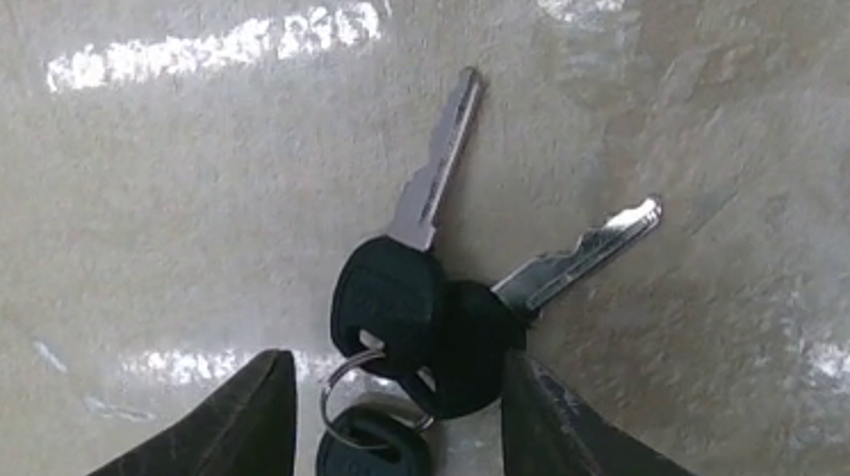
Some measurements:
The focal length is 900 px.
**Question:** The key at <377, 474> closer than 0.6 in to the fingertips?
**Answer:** nope

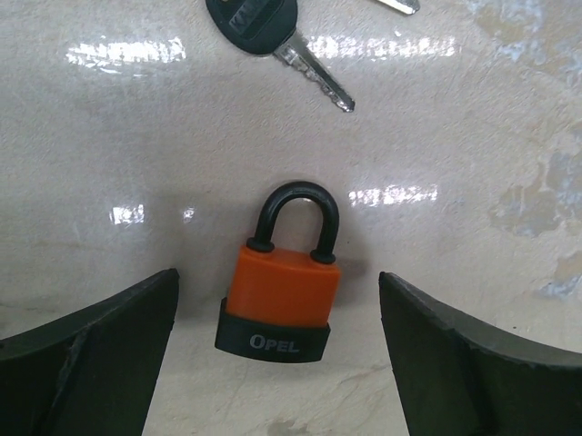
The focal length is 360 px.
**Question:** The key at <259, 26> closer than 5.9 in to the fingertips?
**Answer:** yep

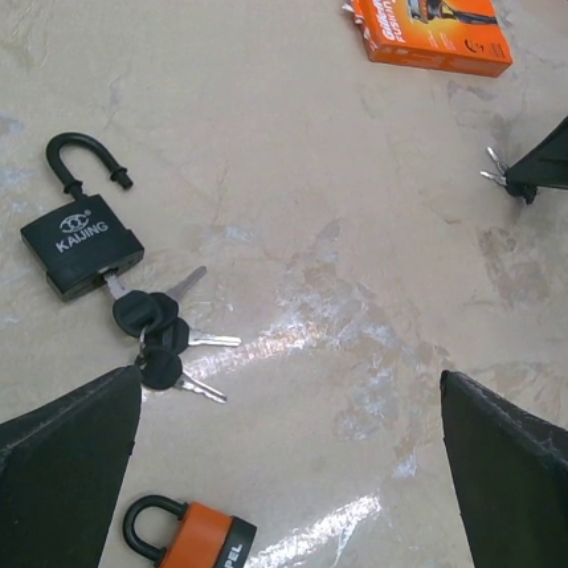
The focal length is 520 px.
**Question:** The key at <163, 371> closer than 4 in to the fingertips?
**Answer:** nope

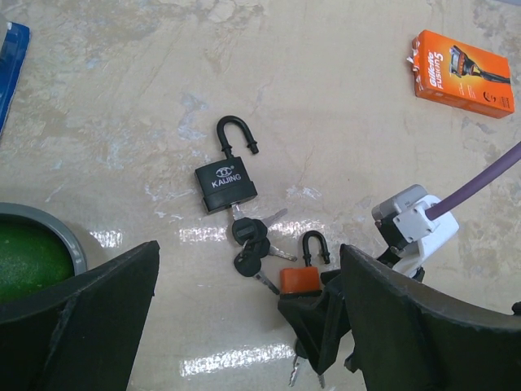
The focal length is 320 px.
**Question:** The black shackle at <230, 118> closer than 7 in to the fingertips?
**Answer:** nope

